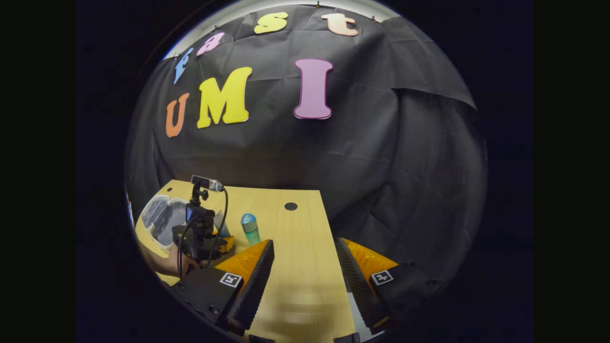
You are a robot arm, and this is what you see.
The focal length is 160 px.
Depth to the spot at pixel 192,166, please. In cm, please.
72.9cm.
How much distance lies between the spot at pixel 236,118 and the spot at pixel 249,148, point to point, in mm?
186mm.
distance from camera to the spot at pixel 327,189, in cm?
84.6cm.
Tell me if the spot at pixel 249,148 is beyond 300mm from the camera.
Yes.
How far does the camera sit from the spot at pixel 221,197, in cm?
68.5cm.
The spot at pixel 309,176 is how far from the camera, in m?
0.805m.
